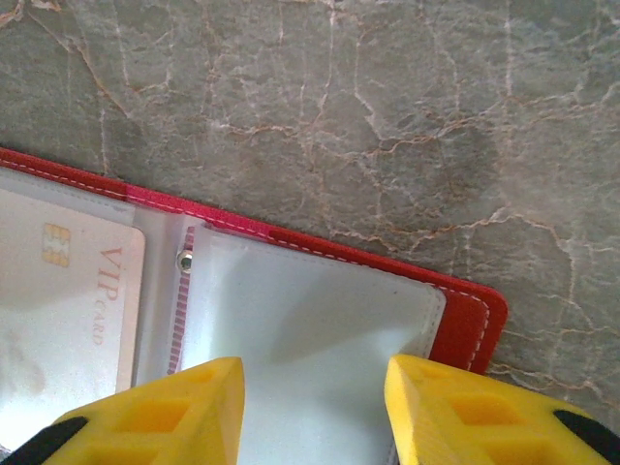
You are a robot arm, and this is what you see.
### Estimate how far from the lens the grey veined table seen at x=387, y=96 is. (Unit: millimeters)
Around 84 millimeters

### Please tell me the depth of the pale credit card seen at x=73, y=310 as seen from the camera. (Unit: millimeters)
Around 107 millimeters

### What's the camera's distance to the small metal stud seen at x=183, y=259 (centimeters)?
Around 10.3 centimeters

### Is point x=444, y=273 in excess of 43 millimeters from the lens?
Yes

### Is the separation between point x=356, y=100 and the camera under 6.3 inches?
Yes

